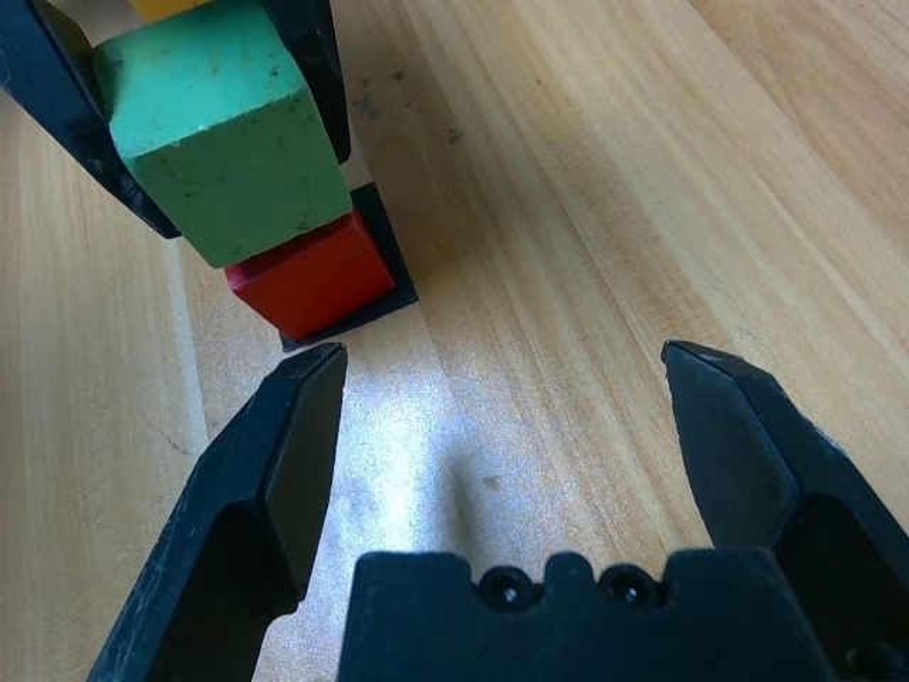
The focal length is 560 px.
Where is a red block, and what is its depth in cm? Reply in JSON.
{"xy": [313, 274], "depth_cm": 16.5}
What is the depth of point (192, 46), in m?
0.124
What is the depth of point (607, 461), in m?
0.155
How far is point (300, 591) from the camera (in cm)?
9.1
